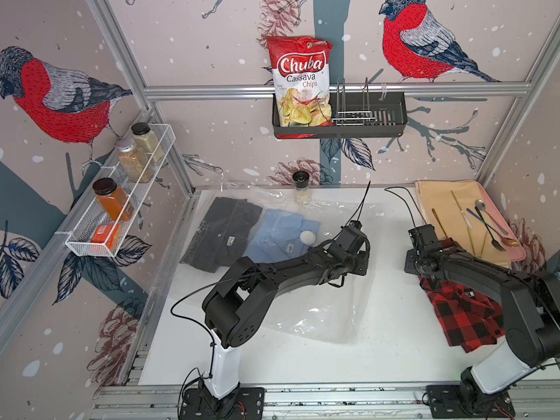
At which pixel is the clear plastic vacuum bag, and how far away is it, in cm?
(270, 225), 105.3 cm
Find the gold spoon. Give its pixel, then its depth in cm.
(434, 214), 114.0 cm
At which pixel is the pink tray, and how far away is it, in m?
(509, 243), 1.035 m
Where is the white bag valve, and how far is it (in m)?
(306, 237), 1.043 m
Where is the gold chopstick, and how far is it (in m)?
(469, 227), 1.093 m
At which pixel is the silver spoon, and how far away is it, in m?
(480, 205), 1.157 m
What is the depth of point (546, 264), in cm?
92.3
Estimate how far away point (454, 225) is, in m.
1.10
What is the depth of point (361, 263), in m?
0.84
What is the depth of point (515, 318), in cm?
47.8
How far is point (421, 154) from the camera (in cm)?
120.0
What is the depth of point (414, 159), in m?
1.23
